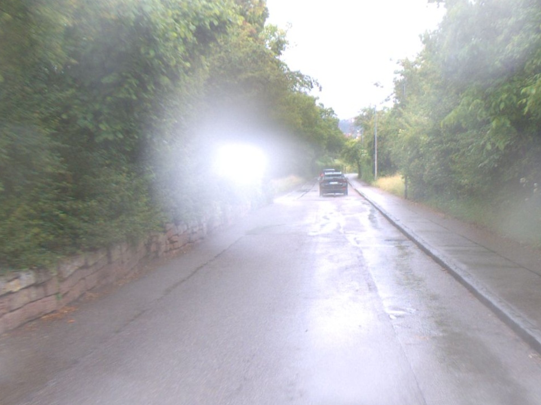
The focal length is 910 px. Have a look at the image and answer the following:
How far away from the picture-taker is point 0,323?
29.1ft

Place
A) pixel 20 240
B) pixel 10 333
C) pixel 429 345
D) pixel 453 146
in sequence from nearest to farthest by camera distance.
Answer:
pixel 429 345 < pixel 10 333 < pixel 20 240 < pixel 453 146

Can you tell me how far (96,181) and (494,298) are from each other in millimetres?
5170

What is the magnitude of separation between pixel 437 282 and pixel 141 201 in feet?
15.0

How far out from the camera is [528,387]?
21.7 ft

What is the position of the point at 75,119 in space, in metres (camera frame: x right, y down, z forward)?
(-2.43, -1.00, 11.67)

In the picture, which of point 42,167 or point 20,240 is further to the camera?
point 42,167

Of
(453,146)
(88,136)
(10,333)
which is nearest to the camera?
(10,333)

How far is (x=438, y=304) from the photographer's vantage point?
11.1 meters

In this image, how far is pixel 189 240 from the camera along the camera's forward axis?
735 inches

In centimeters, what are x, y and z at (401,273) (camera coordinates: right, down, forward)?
(208, 108, 1438)

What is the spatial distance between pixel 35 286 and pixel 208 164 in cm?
1041

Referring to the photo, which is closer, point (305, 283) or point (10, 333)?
point (10, 333)

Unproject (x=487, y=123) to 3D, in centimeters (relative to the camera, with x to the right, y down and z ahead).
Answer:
(460, -160, 1895)

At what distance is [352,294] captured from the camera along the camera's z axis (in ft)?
39.0

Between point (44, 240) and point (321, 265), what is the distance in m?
7.03

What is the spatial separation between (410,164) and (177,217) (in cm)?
2113

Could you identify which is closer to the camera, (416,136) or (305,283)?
(305,283)

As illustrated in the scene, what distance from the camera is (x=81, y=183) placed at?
11.4 m

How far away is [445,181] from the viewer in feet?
95.8

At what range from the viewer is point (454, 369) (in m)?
7.34

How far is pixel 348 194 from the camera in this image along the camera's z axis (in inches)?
2189

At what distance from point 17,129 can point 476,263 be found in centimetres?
741
